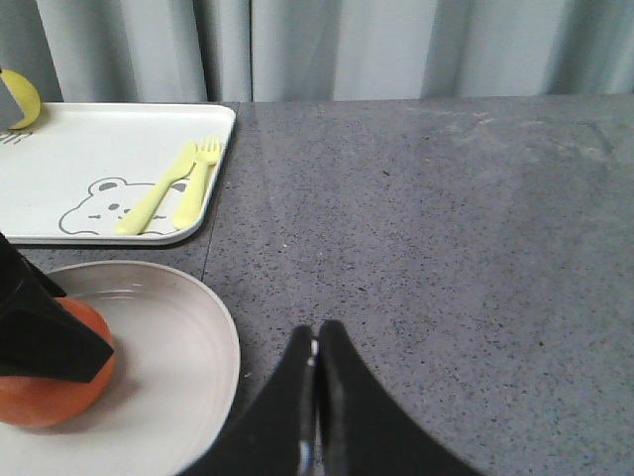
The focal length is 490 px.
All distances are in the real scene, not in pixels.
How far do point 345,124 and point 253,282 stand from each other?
290 mm

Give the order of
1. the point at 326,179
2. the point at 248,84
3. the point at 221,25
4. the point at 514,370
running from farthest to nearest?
the point at 248,84 > the point at 221,25 > the point at 326,179 > the point at 514,370

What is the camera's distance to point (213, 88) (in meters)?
0.661

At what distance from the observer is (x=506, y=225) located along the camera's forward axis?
1.423 feet

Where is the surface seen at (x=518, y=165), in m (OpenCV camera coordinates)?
(0.216, -0.065, 0.518)

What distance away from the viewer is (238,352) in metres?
0.290

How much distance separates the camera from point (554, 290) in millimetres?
370

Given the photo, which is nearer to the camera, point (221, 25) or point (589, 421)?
point (589, 421)

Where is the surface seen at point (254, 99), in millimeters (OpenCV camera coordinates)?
(-81, -170, 658)

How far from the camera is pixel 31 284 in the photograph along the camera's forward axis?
0.715 ft

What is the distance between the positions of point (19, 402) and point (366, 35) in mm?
547

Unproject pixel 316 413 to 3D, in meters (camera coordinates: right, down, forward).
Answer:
(0.000, 0.035, 0.091)

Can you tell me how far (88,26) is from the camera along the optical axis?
24.04 inches

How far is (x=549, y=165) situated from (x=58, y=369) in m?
0.484

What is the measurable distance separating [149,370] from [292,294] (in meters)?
0.112

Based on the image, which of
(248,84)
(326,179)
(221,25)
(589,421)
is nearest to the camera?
(589,421)

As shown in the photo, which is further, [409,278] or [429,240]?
[429,240]

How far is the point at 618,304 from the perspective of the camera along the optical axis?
358mm

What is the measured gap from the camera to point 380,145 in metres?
0.554

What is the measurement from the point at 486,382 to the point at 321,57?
480 mm

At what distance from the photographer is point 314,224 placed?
435 mm

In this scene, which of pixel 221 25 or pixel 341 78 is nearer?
pixel 221 25

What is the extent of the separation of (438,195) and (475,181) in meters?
0.050
